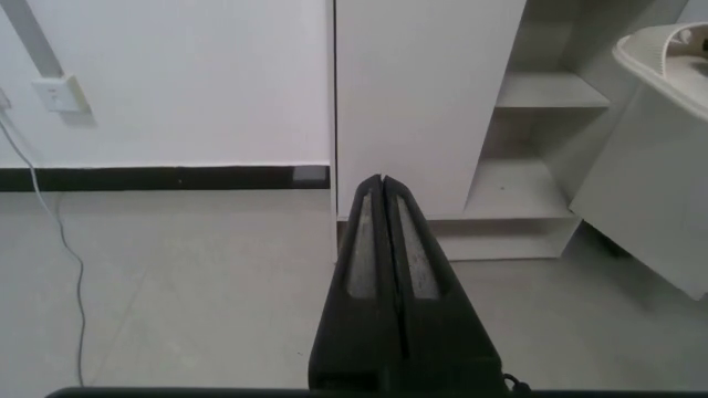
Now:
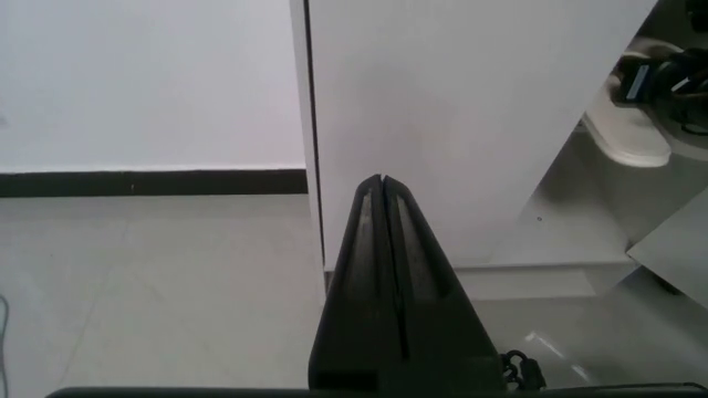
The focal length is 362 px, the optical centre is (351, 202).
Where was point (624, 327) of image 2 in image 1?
[576, 279]
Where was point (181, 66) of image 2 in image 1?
[235, 81]
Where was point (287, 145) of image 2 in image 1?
[306, 144]
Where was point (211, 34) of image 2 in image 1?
[259, 58]
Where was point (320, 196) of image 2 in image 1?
[340, 146]
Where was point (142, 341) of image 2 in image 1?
[191, 289]
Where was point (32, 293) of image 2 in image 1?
[102, 257]
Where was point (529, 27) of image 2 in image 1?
[459, 29]
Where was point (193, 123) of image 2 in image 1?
[236, 126]
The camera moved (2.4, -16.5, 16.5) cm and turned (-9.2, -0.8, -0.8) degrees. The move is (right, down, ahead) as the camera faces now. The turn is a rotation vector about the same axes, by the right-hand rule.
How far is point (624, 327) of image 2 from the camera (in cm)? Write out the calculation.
Match in image 1: (576, 279)
Lens distortion: small
Without the rotation = (576, 279) rotated by (9.2, 0.8, 0.8) degrees = (577, 223)
Parallax in y = 223 - 327 = -104 px
Pixels from centre = 223 - 202 = 21 px
Depth = (focal length * move down - pixels from centre * move ahead) / parallax = (362 * (-16.5) - 21 * 16.5) / (-104) = (-5973 - 346.5) / (-104) = -6319.5 / (-104) = 60.8 cm
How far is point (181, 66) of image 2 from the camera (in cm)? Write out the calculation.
Match in image 1: (235, 81)
Lens distortion: small
Without the rotation = (235, 81) rotated by (9.2, 0.8, 0.8) degrees = (235, 11)
Parallax in y = 11 - 66 = -55 px
Pixels from centre = 11 - 202 = -191 px
Depth = (focal length * move down - pixels from centre * move ahead) / parallax = (362 * (-16.5) - (-191) * 16.5) / (-55) = (-5973 - (-3151.5)) / (-55) = -2821.5 / (-55) = 51.3 cm
